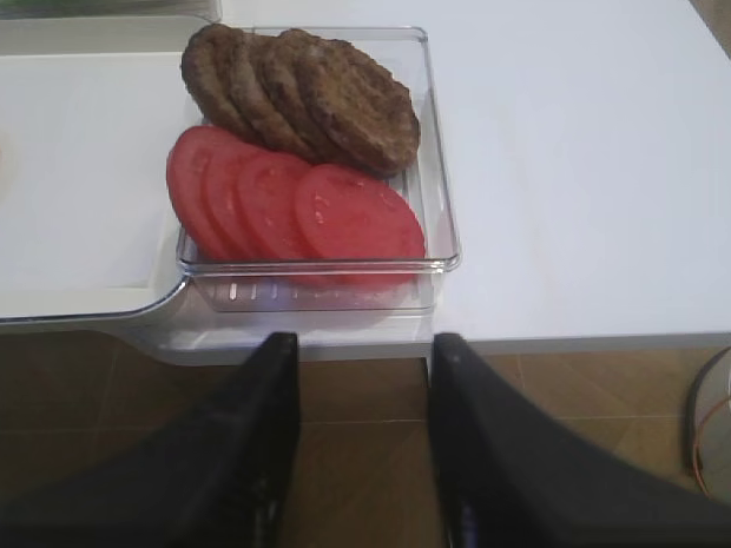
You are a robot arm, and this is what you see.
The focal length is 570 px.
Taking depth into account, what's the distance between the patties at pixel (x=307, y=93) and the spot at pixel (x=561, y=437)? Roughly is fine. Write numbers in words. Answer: eleven inches
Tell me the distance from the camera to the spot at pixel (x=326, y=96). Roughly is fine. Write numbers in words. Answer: twelve inches
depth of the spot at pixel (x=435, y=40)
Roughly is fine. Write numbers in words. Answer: eighteen inches
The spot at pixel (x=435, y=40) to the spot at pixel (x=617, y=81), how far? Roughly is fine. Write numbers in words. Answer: six inches
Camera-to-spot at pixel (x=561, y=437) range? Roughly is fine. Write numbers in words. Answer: three inches
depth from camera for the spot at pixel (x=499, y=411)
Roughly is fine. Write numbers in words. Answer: three inches
